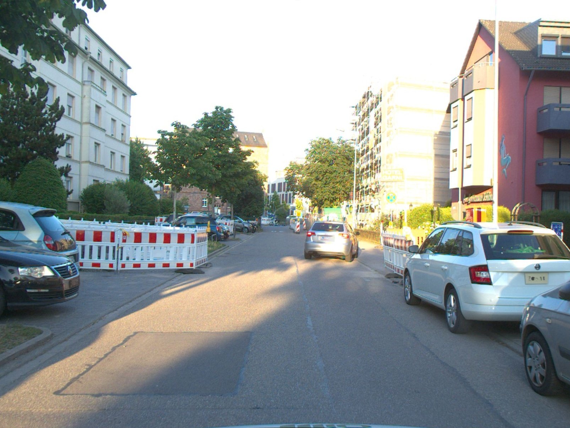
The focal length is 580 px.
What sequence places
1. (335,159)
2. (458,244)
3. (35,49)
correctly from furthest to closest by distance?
(335,159) > (458,244) > (35,49)

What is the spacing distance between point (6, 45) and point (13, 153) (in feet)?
76.4

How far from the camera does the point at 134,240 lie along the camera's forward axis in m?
14.2

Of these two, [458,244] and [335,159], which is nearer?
[458,244]

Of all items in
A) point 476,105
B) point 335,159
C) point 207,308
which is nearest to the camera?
point 207,308

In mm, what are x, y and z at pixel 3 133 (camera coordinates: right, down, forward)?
(-13506, -3684, 27847)

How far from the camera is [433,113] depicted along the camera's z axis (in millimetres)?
52986

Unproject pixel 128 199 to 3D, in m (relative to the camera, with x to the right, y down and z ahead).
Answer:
(-11.77, -1.07, 43.56)

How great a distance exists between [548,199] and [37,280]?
30551 mm

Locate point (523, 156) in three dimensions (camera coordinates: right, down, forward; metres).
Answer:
(13.28, -3.07, 31.75)

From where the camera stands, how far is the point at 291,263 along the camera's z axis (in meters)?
18.5

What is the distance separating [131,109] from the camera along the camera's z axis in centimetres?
6227

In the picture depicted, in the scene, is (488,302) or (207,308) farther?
(207,308)

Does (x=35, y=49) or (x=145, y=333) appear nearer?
(x=35, y=49)

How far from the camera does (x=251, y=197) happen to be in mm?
67543

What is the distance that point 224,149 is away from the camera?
3706 centimetres

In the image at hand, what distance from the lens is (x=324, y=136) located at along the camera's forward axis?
66744mm

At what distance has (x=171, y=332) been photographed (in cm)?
742

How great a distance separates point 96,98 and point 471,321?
4546cm

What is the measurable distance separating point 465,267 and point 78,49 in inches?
224

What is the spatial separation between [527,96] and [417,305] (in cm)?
2556

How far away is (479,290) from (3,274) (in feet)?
20.4

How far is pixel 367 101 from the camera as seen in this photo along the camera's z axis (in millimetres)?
71032
